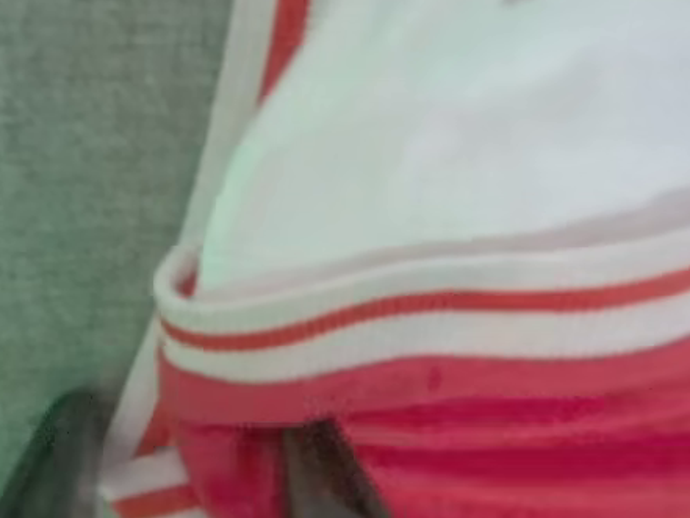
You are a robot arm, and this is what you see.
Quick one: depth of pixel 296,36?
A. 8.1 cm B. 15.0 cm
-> A.
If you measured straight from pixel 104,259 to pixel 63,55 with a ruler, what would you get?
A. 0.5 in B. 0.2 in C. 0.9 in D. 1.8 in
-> C.
